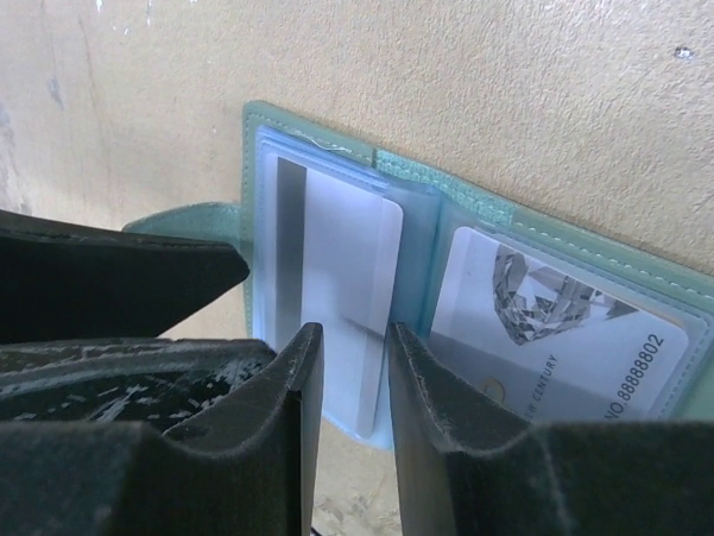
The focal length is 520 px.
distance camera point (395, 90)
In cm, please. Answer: Looks like 13.5 centimetres.
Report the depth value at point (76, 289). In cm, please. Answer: 15.6 centimetres or so.
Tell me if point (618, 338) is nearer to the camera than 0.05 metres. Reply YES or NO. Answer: NO
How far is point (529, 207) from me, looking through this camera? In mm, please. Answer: 120 millimetres.
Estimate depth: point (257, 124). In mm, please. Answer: 175 millimetres, roughly.
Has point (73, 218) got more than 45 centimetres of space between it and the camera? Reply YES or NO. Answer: NO
